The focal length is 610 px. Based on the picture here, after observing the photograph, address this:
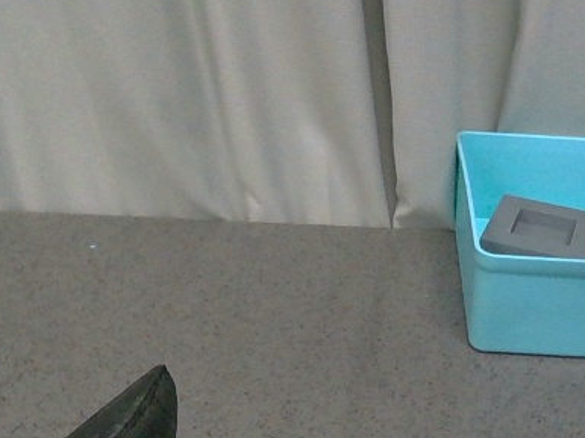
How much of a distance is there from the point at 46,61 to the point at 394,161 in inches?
14.15

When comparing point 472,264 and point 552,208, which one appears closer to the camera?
point 472,264

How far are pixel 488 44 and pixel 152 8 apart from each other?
321mm

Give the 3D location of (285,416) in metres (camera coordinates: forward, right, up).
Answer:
(0.437, -0.005, -0.144)

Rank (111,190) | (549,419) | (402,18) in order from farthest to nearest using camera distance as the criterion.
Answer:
(111,190), (402,18), (549,419)

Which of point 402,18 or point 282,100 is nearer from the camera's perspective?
point 402,18

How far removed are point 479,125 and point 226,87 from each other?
0.851 ft

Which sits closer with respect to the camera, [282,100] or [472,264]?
[472,264]

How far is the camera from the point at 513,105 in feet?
1.936

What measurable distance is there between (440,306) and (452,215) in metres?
0.137

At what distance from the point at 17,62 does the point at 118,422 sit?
2.102 ft

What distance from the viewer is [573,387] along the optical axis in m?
0.442

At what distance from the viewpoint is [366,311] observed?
54.1cm

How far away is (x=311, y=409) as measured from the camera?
1.447ft

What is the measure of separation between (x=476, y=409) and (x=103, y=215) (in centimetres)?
47.4

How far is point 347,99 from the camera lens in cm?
60.3

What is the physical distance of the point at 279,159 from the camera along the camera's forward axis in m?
0.649

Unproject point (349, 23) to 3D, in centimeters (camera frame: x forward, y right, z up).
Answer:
(56.9, 5.4, 17.9)

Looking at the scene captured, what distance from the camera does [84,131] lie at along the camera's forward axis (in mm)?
670

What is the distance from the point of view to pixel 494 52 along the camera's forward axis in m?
0.586

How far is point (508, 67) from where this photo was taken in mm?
587

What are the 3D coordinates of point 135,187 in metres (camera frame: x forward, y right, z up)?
(0.694, -0.170, 0.034)

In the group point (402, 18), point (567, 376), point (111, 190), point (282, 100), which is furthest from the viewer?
point (111, 190)
